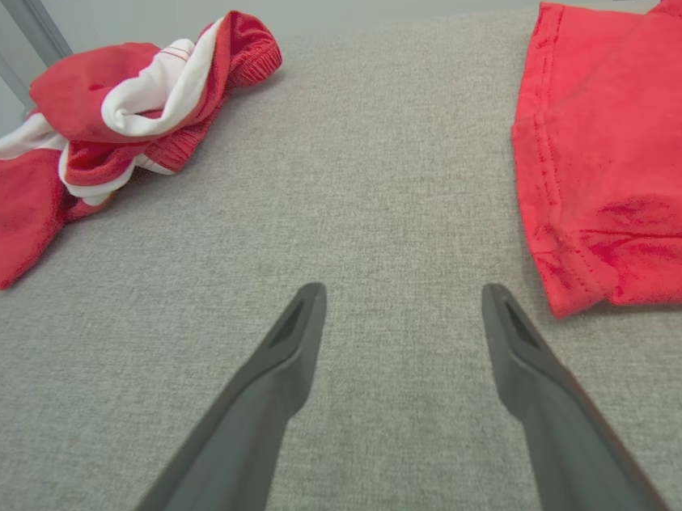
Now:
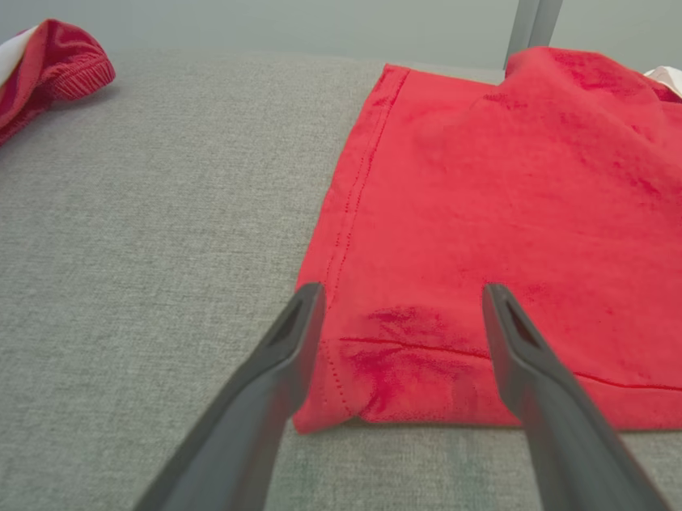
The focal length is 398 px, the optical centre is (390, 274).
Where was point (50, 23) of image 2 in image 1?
[232, 15]
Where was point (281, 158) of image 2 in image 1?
[464, 109]
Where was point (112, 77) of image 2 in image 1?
[280, 60]
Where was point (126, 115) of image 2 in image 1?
[304, 91]
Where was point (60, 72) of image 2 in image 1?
[244, 59]
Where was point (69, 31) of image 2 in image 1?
[247, 20]
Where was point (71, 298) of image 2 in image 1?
[331, 244]
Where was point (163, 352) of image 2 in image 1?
[430, 280]
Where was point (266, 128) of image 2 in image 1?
[437, 84]
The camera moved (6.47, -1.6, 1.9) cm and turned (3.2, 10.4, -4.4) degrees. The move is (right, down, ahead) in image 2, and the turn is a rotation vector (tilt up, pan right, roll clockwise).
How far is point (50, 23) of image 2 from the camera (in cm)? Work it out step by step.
Match in image 1: (232, 15)
Lens distortion: too large to triangulate
Depth ≈ 22.0 cm
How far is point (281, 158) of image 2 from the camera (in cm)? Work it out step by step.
Match in image 1: (464, 109)
Lens distortion: small
Corrected for the turn = (464, 109) rotated by (-3.2, -10.4, 4.4) degrees = (401, 141)
Shift in x = 401 - 281 = 120 px
Pixels from centre = 401 - 390 = 11 px
Depth = (focal length · move right - pixels from centre · move ahead) / shift = (398 · 6.47 - 11 · 1.9) / 120 = (2575.06 - 20.9) / 120 = 2554.16 / 120 = 21.3 cm
